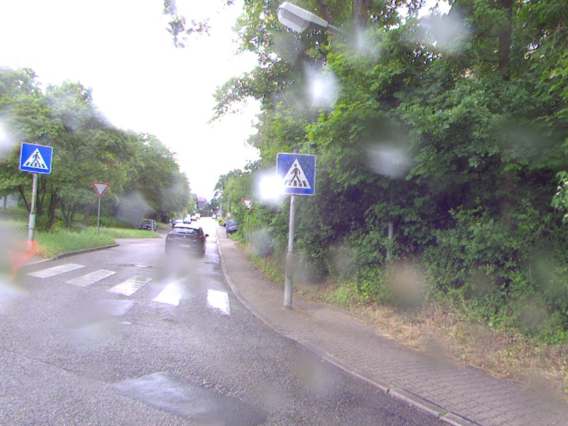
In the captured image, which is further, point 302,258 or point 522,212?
point 302,258

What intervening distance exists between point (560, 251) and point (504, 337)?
162 centimetres

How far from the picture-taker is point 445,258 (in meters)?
9.56

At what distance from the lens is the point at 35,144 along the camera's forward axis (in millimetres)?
21592

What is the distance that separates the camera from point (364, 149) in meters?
9.74

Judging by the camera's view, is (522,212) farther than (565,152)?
Yes

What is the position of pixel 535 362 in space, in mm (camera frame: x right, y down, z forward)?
(3419, 1944, 6571)

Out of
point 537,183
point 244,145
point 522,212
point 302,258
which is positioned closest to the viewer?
point 522,212

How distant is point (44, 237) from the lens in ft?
63.2

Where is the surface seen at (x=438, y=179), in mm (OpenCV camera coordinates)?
(2745, -590, 9022)

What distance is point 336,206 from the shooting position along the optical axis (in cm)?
1259

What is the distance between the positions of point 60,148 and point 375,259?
13542mm

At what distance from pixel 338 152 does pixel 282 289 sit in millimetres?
5419

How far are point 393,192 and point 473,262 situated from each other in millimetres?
2608

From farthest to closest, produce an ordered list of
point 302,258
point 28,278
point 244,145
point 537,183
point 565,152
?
point 244,145 → point 302,258 → point 28,278 → point 537,183 → point 565,152

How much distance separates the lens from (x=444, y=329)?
8.42m

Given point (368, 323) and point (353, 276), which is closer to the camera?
point (368, 323)

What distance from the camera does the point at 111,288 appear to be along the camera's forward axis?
11.8m

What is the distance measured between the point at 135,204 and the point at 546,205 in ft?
250

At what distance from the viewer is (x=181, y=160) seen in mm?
76214

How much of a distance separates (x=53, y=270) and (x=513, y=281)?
1111 cm

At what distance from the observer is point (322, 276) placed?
1359 centimetres

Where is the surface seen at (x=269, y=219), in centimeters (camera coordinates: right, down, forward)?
(-39, 20, 1610)
